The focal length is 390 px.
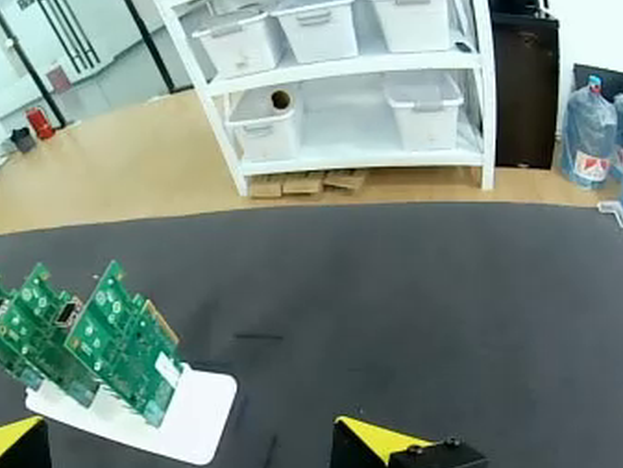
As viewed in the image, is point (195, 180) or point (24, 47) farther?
point (24, 47)

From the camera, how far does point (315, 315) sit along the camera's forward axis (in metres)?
0.342

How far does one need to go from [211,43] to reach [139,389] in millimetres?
1416

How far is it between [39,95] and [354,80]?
143.71 inches

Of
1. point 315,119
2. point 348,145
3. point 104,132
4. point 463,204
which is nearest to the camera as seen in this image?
point 463,204

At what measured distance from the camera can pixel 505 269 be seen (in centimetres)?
34.5

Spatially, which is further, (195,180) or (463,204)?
(195,180)

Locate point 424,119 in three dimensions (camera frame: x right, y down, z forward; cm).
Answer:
(46.2, -45.1, 145.9)

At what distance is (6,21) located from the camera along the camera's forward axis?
2.763 metres

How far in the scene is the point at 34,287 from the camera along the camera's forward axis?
0.739 feet

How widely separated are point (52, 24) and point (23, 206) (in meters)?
1.995

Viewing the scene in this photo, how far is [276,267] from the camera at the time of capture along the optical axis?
396mm

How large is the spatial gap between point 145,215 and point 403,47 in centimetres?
148.9

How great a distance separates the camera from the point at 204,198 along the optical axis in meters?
1.899

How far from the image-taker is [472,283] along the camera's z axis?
0.339m

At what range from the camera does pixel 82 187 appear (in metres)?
2.361

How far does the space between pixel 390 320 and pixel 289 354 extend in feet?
0.302

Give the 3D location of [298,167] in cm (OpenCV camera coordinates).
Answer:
(-4.9, -28.6, 167.5)

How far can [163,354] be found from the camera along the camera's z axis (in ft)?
0.864

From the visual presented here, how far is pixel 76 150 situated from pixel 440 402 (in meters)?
3.561

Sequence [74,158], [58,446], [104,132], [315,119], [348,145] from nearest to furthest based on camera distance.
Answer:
[58,446], [348,145], [315,119], [74,158], [104,132]

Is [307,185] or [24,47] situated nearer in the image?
[307,185]

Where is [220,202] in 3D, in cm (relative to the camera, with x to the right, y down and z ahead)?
(-43.2, -15.5, 184.9)
